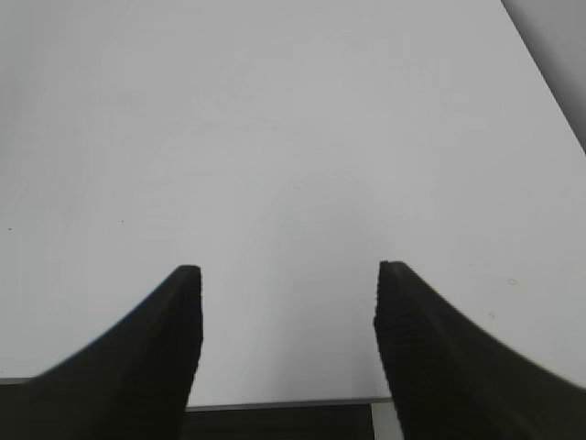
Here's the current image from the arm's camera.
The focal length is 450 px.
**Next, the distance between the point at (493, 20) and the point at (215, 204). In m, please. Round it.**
0.45

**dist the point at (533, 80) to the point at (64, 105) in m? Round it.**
0.54

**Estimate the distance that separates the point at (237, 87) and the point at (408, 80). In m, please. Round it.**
0.20

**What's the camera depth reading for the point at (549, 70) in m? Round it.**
0.57

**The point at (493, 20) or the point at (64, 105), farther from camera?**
point at (493, 20)

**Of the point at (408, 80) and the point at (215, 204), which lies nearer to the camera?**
point at (215, 204)

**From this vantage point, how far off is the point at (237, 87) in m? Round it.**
0.52

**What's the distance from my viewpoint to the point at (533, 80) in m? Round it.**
0.53

